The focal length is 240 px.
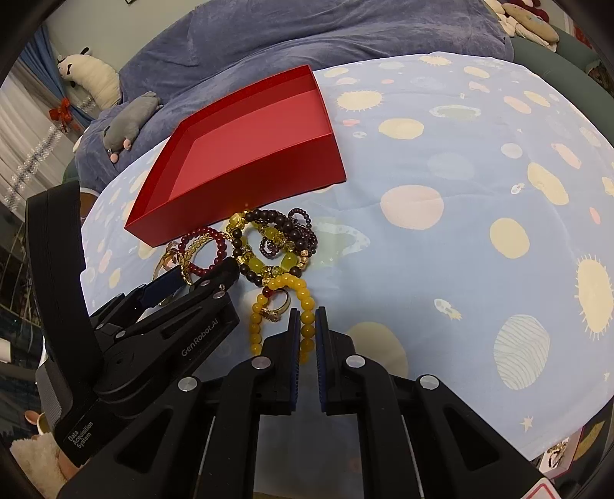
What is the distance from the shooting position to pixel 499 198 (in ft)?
0.46

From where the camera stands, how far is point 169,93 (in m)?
1.01

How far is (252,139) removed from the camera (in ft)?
0.94

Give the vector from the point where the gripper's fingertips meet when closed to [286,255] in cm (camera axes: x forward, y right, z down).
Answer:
(4.3, -1.7, -3.9)

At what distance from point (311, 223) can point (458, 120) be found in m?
0.20

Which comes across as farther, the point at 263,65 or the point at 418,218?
the point at 263,65

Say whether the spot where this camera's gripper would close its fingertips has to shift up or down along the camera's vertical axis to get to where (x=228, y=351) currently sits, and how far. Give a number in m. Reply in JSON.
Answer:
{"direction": "down", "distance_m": 0.032}

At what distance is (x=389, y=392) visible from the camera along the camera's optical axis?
61mm

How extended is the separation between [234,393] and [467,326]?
5.10 inches

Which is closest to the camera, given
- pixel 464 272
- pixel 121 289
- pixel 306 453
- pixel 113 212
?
pixel 306 453

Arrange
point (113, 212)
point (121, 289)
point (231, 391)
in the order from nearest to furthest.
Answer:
point (231, 391)
point (121, 289)
point (113, 212)

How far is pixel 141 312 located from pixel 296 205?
0.526ft

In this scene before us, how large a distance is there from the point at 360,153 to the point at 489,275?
0.509ft

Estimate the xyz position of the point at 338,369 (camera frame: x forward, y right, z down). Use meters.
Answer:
(0.077, 0.011, 0.039)

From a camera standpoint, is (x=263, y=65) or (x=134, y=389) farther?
(x=263, y=65)

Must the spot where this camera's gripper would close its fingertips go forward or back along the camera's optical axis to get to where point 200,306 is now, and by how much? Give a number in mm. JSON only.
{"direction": "back", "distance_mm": 20}

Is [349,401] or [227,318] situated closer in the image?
[349,401]

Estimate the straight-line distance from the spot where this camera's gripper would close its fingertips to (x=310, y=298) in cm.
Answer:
2.0

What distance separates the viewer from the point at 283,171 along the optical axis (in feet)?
0.59

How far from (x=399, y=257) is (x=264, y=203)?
0.13m

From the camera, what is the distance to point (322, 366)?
79 millimetres

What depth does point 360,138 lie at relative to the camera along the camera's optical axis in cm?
21.7

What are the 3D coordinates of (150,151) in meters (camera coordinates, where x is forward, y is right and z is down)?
(0.482, -0.421, -0.285)

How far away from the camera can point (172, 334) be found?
0.313 feet

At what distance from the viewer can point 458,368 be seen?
0.11 m

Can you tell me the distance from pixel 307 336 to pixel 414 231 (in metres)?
0.10

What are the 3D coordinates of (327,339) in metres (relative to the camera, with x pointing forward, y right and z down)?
(0.093, 0.008, 0.033)
